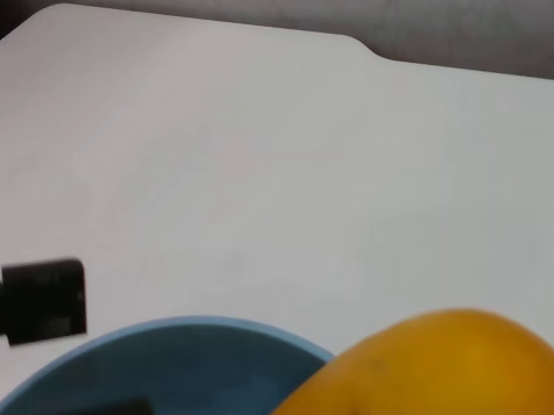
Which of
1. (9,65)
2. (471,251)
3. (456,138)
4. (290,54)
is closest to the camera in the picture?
(471,251)

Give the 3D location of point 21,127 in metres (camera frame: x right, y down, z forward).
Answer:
(-0.229, -0.072, 0.637)

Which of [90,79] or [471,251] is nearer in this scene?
[471,251]

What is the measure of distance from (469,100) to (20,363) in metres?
0.337

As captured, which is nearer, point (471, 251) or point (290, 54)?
point (471, 251)

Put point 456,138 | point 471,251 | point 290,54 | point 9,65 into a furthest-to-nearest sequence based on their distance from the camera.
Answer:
point 9,65, point 290,54, point 456,138, point 471,251

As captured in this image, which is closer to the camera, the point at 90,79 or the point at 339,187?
the point at 339,187

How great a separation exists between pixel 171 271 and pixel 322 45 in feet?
0.846

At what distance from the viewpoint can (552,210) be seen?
39.6cm

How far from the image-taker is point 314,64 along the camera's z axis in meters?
0.580

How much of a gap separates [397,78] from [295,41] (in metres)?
0.122

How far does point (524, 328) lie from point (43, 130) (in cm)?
44.3

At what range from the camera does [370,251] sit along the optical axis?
0.410m

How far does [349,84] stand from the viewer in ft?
1.785

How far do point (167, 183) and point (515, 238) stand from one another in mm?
248

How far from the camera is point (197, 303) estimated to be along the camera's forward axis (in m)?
0.416

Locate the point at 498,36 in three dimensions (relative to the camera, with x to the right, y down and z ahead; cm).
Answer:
(16.3, -12.6, 52.1)

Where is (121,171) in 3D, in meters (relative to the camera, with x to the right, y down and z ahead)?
(-0.119, -0.028, 0.541)

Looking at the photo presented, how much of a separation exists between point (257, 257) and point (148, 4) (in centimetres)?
41.5

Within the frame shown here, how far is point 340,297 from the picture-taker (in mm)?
392

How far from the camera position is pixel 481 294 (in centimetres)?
36.7

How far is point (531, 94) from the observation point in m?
0.475

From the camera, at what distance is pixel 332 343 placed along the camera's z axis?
0.370 m
